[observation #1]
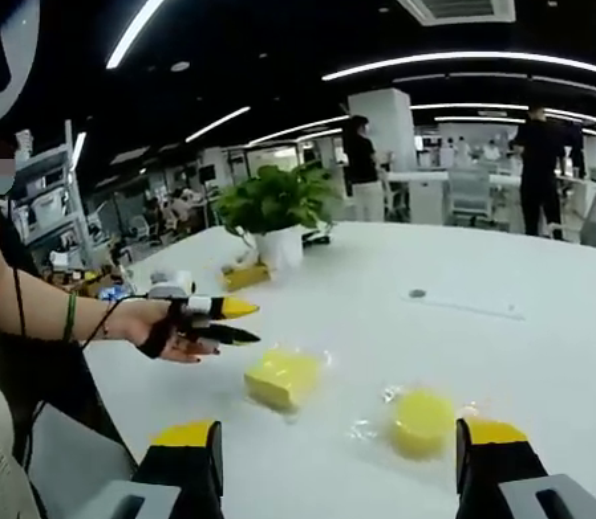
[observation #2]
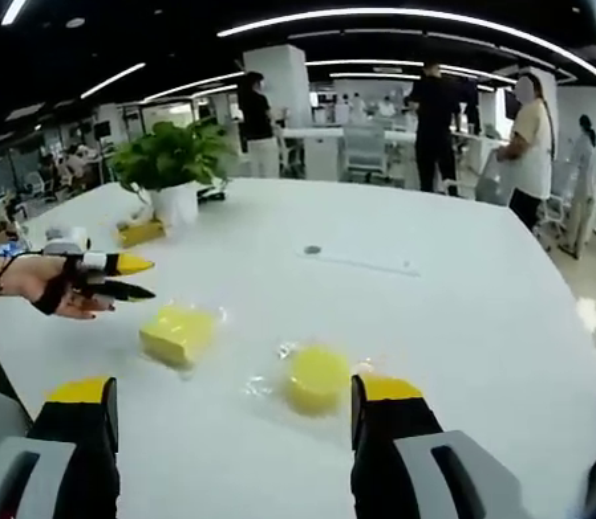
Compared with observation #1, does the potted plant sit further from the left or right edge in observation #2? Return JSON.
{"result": "right"}

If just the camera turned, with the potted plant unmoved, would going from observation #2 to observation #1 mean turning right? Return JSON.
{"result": "no"}

